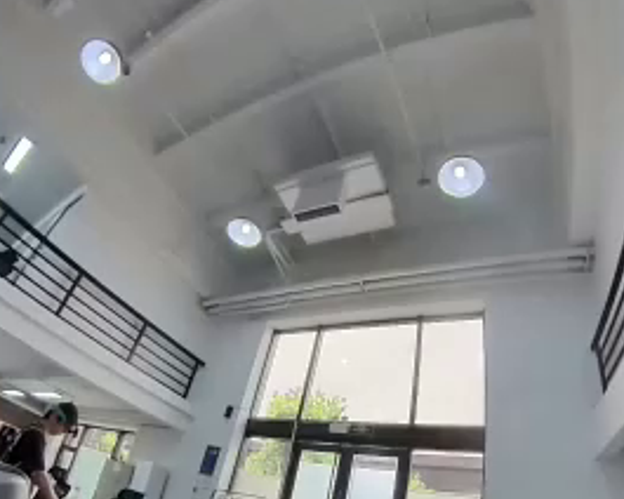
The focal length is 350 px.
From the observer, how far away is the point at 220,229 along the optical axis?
673.4cm

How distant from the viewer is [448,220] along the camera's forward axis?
5.529 m

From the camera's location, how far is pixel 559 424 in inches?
121.38

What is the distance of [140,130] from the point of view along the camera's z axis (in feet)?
19.083

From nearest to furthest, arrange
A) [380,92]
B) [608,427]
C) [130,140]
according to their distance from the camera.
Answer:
[608,427] → [380,92] → [130,140]

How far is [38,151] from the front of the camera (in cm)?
533.9

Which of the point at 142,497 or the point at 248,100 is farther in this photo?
the point at 248,100

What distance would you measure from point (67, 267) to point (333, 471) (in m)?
4.751

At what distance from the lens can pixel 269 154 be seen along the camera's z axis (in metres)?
5.544

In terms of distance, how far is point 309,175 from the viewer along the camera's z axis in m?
4.778

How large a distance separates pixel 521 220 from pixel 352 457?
13.717ft

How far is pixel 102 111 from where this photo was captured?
5561 millimetres

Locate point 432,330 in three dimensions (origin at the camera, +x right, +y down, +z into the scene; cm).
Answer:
(172.4, 108.8, 486.4)

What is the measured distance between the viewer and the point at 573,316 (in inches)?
153.92

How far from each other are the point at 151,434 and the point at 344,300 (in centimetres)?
416.9

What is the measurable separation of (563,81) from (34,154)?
24.194ft

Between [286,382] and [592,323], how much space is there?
4409 mm

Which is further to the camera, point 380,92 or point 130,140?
point 130,140

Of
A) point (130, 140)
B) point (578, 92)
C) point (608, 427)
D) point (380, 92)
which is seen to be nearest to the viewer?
point (608, 427)

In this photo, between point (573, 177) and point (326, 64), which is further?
point (326, 64)

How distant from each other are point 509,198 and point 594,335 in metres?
2.268

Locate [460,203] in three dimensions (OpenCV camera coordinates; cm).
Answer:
(216.4, -75.1, 526.7)

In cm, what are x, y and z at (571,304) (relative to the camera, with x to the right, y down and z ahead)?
(333.7, 50.0, 404.4)
